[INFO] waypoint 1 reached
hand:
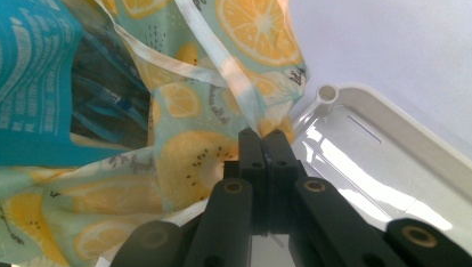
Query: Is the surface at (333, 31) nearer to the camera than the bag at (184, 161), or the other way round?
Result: the bag at (184, 161)
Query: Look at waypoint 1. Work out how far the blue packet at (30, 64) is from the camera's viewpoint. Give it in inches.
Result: approximately 3.5 in
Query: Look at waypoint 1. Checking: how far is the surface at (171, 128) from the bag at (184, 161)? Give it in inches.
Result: approximately 0.7 in
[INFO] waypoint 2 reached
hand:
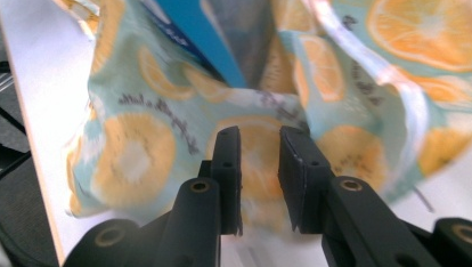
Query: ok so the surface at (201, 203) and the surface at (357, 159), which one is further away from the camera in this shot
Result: the surface at (357, 159)
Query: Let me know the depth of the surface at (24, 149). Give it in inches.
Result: approximately 42.1 in
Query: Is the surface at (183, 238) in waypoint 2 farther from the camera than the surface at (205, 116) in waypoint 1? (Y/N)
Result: N
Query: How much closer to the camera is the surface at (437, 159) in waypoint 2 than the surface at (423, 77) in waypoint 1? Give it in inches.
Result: 5.1 in
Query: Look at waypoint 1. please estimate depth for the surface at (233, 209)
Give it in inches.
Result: approximately 2.5 in
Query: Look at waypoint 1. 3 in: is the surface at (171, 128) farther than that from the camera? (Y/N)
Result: Y
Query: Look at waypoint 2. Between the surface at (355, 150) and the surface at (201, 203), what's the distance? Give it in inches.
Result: approximately 2.6 in
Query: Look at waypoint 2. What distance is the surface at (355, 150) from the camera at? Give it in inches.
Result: approximately 3.9 in
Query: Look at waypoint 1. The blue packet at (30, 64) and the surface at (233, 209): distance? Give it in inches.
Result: approximately 3.5 in
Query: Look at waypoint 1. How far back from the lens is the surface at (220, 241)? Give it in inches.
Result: approximately 2.1 in
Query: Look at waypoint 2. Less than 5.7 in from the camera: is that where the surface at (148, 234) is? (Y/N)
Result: Y
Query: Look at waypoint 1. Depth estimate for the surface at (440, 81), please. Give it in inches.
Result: approximately 8.1 in
